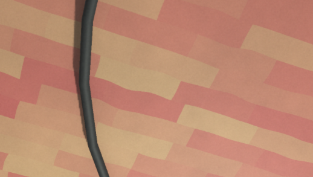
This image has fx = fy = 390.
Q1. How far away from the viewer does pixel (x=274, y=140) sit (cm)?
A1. 27.8 cm

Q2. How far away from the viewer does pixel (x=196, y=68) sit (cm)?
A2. 24.6 cm

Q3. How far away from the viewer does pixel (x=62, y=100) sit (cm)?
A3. 25.2 cm

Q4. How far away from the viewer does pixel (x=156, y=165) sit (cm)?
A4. 28.3 cm

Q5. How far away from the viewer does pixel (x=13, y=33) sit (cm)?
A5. 22.7 cm

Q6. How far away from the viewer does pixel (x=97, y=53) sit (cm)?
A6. 23.7 cm

